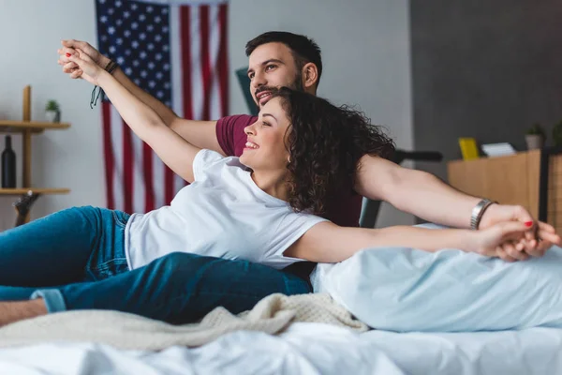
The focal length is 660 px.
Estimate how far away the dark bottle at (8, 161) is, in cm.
412.1
